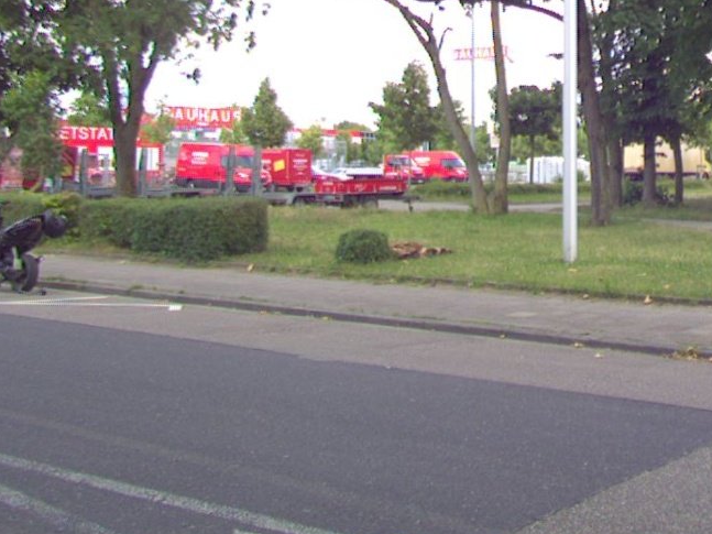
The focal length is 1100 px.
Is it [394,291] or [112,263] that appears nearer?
[394,291]

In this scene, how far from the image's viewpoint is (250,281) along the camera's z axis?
15836 millimetres

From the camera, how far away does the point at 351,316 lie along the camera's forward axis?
1199cm

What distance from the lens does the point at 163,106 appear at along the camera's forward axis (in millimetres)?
60539

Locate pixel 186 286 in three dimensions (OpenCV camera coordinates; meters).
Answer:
(-2.18, 0.23, 15.56)

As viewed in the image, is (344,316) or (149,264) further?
(149,264)

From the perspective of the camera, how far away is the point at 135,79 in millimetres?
31967

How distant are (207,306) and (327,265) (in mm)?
2779

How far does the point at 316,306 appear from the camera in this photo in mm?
12974

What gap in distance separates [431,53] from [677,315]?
19.8 m

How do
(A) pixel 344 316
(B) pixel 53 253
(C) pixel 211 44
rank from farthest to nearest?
(C) pixel 211 44
(B) pixel 53 253
(A) pixel 344 316

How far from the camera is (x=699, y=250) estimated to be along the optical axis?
17.3m

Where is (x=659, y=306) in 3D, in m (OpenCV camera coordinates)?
(3.23, 0.44, 11.53)

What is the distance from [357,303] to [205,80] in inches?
878

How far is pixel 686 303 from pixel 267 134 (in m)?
55.0

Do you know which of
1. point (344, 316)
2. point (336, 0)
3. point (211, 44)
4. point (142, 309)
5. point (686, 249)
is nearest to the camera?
point (344, 316)

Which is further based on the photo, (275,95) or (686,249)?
(275,95)

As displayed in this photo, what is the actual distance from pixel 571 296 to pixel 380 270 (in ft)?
11.5

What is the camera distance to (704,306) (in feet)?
36.7

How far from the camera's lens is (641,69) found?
1203 inches

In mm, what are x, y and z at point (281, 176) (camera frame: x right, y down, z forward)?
(-3904, -4846, 62033)

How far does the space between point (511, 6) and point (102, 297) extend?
426 inches

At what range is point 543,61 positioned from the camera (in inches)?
1294
